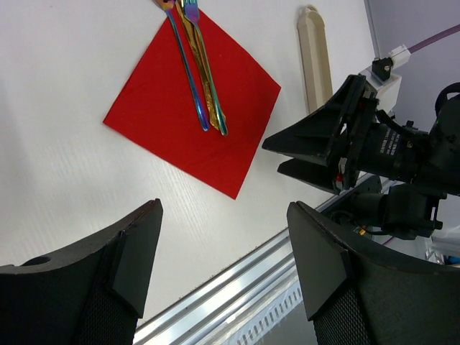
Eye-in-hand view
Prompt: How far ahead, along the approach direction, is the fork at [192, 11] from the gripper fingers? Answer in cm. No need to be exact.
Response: 31 cm

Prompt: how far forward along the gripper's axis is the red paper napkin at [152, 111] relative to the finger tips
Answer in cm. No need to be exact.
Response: 19 cm

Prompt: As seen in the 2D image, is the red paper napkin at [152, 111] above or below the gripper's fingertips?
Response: above

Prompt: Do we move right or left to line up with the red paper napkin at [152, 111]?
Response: left

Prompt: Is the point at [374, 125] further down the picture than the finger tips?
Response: no

